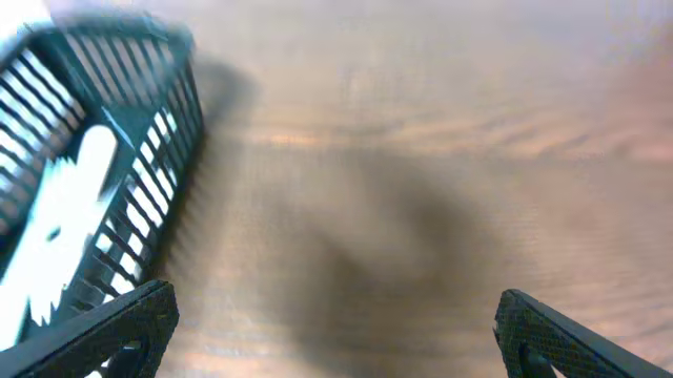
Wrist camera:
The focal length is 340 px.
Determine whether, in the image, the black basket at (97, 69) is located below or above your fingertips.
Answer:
In the image, the black basket at (97, 69) is above the fingertips.
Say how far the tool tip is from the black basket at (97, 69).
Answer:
Something like 30.1 centimetres.
